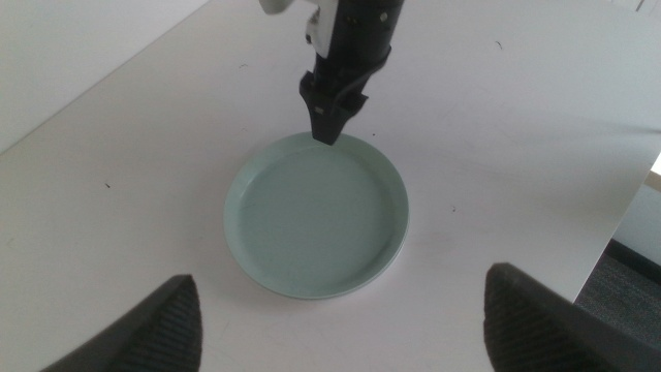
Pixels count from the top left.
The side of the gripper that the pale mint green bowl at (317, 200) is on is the left.
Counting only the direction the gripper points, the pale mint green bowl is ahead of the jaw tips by 368 millimetres.
